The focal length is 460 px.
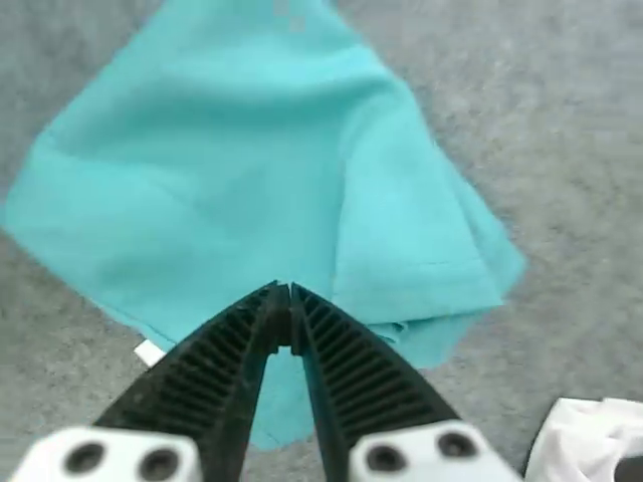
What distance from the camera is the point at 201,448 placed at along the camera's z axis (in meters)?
0.08

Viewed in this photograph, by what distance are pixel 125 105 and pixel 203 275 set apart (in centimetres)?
7.5

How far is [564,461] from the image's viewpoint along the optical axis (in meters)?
0.22

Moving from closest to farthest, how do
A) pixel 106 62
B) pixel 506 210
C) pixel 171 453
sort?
pixel 171 453 < pixel 106 62 < pixel 506 210

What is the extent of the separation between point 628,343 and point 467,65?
0.16 metres

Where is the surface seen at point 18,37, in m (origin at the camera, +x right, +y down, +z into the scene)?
(-0.109, -0.073, 0.167)

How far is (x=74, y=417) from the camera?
216mm

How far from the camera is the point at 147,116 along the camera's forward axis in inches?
7.00

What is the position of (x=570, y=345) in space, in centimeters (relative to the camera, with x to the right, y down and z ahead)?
(12.2, 5.3, 22.1)

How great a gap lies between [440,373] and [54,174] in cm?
19.1

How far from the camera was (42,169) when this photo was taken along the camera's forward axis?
7.11 inches

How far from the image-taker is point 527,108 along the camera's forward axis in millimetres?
188

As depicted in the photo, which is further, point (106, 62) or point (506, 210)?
point (506, 210)

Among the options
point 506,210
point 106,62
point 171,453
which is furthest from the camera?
point 506,210

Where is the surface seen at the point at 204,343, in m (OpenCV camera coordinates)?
(-0.025, 0.024, 0.102)

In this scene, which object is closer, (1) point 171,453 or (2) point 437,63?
(1) point 171,453

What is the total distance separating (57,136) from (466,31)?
16.3 centimetres

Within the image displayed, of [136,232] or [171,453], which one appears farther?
[136,232]

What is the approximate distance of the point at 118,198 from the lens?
184mm

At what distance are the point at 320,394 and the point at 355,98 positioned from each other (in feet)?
0.40

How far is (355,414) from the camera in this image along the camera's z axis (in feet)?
0.28

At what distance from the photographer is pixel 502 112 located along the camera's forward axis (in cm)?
18.7
